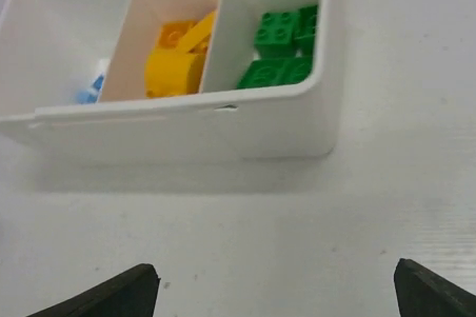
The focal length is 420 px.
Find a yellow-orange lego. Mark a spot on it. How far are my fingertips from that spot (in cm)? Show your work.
Where the fingertips would meet: at (274, 271), depth ≈ 14.9 cm
Yellow-orange lego: at (174, 73), depth ≈ 26.9 cm
Forward = object depth − fingertip depth = 26.9 − 14.9 = 12.0 cm
Right of the fingertips ≈ -7.0 cm
Down from the fingertips ≈ -11.3 cm
Distance = √(forward² + right² + down²) = √(12.0² + (-7.0)² + (-11.3)²) = 17.9 cm
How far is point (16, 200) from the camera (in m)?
0.395
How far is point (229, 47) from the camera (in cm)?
30.4
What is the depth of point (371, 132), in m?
0.301
